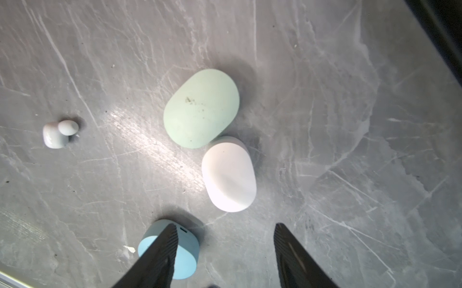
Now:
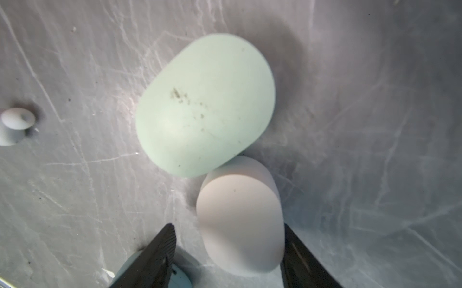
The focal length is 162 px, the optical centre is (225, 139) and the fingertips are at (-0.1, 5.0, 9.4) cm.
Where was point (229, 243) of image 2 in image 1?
[223, 186]
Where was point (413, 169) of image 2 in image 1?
[323, 133]
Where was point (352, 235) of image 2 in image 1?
[299, 181]
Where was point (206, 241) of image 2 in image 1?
[209, 189]
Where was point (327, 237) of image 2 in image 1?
[285, 185]
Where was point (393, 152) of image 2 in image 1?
[311, 124]
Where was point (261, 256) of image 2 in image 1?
[243, 195]
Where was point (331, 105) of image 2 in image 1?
[273, 100]
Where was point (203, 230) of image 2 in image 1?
[206, 182]
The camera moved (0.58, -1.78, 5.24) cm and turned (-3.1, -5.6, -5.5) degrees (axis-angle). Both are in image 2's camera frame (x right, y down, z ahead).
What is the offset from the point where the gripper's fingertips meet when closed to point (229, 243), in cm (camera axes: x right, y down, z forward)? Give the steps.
In image 1: (223, 186)
Lens distortion: small
Without the rotation = (223, 186) rotated by (3.1, 5.6, 5.5) degrees = (235, 177)
Parallax in y = 177 - 243 = -66 px
Pixels from centre = 177 - 139 = 38 px
Depth = (focal length × move down - pixels from centre × move ahead) / parallax = (162 × (-1.78) - 38 × 5.24) / (-66) = (-288.36 - 199.12) / (-66) = -487.48 / (-66) = 7.4 cm
Right of the camera ≈ 0.2 cm
Down from the camera ≈ 4.4 cm
From the fingertips = (right, down, depth) - fingertips = (0.2, 4.4, 7.4) - (-0.1, 5.0, 9.4) = (0.3, -0.6, -2.0) cm
Between the fingers? maybe
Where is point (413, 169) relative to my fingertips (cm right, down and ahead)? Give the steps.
In image 1: (323, 133)
Lens distortion: small
Without the rotation = (323, 133) rotated by (3.1, 5.6, 5.5) degrees = (347, 134)
Parallax in x = 347 - 413 = -66 px
Pixels from centre = 347 - 225 = 122 px
Depth = (focal length × move right - pixels from centre × move ahead) / parallax = (162 × 0.58 - 122 × 5.24) / (-66) = (93.96 - 639.28) / (-66) = -545.32 / (-66) = 8.3 cm
Right of the camera = (x - centre x) × depth / focal length = (413 - 225) × 8.3 / 162 = 9.6 cm
Down from the camera = (y - centre y) × depth / focal length = (169 - 139) × 8.3 / 162 = 1.5 cm
From the fingertips = (right, down, depth) - fingertips = (9.6, 1.5, 8.3) - (-0.1, 5.0, 9.4) = (9.7, -3.5, -1.1) cm
Between the fingers? no
